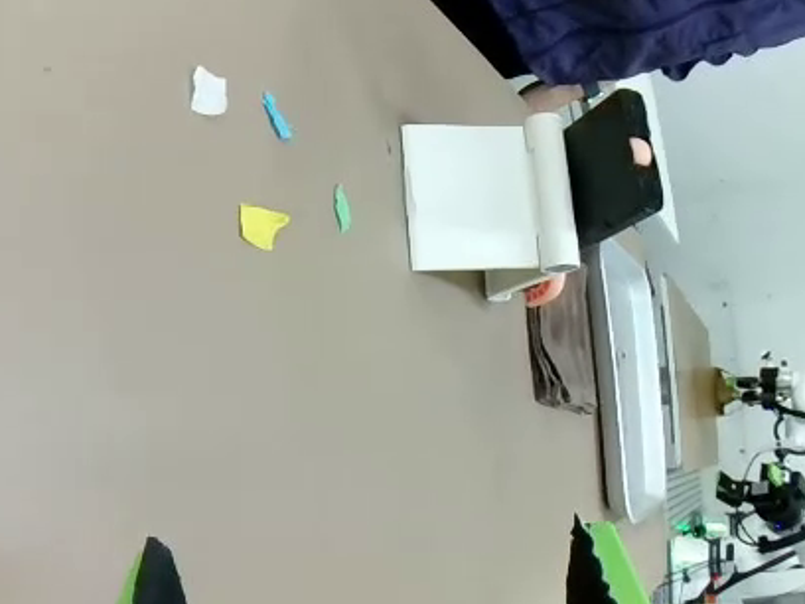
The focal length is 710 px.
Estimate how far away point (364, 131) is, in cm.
42.3
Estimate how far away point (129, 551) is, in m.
0.246
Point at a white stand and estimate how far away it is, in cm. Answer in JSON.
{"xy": [488, 188], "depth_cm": 46.3}
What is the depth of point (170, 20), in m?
0.287
